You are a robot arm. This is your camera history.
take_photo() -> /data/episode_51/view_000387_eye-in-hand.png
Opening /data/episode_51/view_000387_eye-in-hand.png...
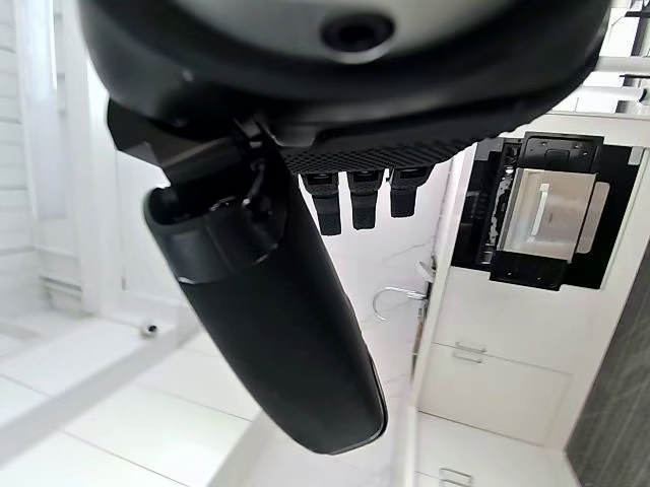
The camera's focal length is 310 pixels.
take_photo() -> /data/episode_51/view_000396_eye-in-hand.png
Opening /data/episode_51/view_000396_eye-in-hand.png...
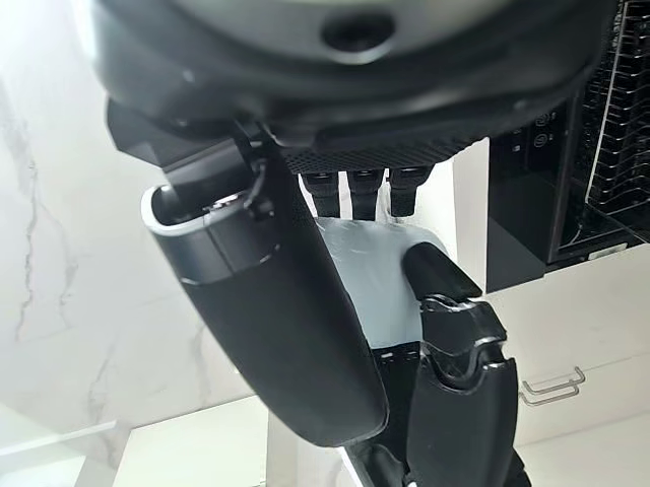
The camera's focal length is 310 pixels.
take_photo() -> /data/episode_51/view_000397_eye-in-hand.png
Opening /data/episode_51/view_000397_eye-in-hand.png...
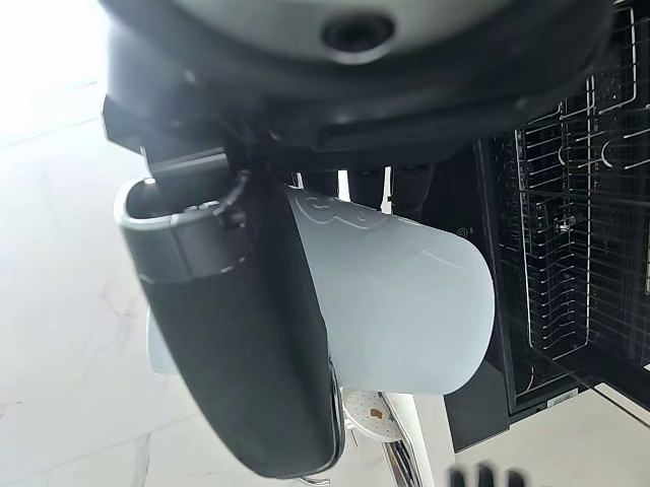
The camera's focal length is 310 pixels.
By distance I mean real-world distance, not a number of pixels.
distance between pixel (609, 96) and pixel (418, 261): 1.3 feet
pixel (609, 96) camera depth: 1.1 feet
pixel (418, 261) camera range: 0.3 feet
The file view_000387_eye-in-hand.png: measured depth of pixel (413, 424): 4.8 feet
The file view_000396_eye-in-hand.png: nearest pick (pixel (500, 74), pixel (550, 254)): Pixel (500, 74)
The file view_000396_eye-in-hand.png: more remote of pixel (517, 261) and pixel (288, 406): Pixel (517, 261)
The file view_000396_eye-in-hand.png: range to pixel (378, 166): 0.3 feet
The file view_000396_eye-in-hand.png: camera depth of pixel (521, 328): 1.8 feet
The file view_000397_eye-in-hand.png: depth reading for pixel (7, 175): 2.1 feet
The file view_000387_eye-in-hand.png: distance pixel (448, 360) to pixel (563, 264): 2.2 feet
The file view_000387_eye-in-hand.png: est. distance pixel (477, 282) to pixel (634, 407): 2.2 feet
